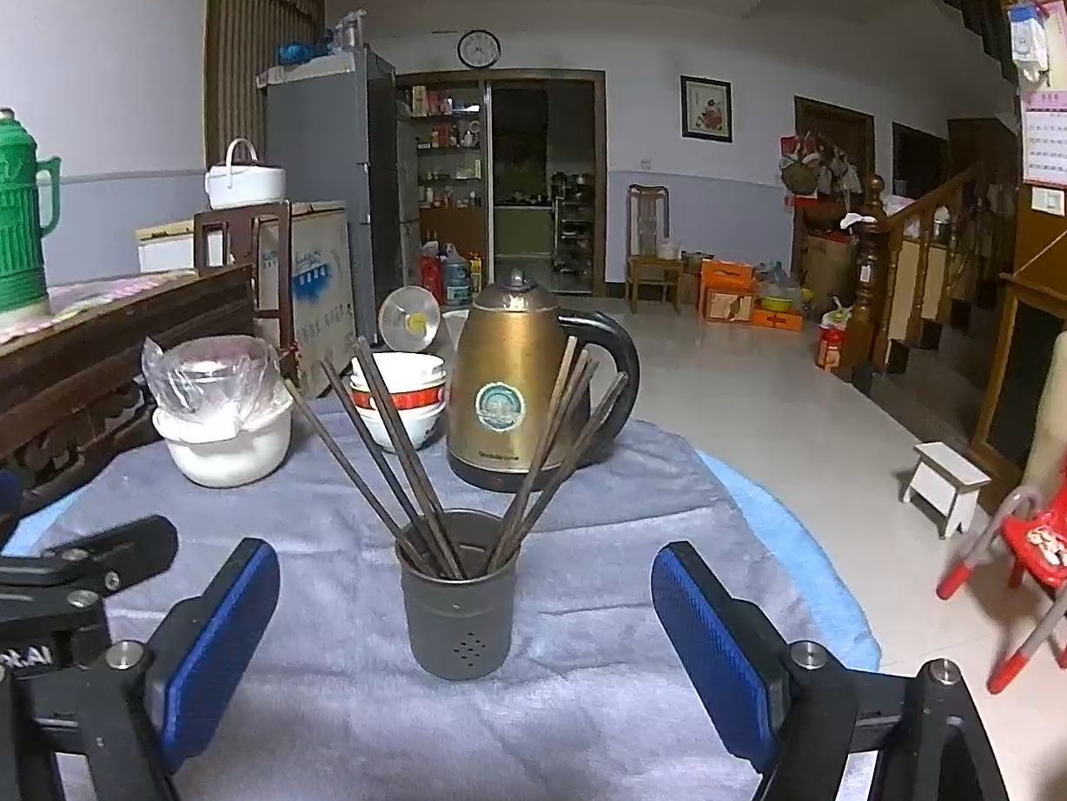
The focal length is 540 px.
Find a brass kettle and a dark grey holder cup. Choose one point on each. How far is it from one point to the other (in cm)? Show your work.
Brass kettle: pixel (517, 333), depth ≈ 54.0 cm
Dark grey holder cup: pixel (459, 624), depth ≈ 31.8 cm
Gap in the image plane ≈ 21.5 cm
Depth gap = 54.0 - 31.8 = 22.2 cm
Distance = sqrt(gap in the image plane^2 + depth gap^2) = sqrt(21.5^2 + 22.2^2) = 30.9 cm
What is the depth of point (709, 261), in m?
3.78
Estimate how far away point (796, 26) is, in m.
3.30
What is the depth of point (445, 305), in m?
4.28
